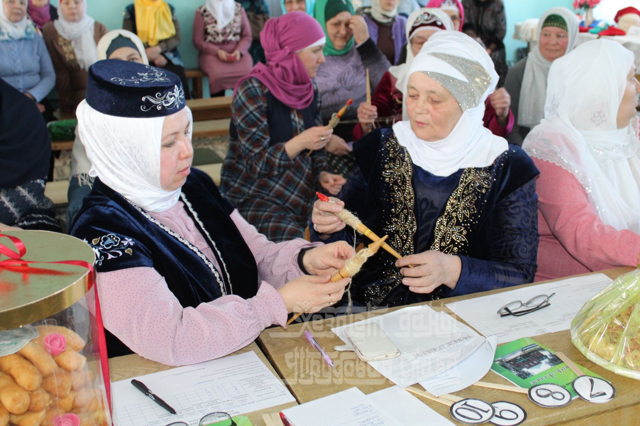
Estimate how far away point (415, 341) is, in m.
1.313
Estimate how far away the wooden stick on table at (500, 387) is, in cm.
116.6
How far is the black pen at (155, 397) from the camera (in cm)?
114.3
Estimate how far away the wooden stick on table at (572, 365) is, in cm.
124.8
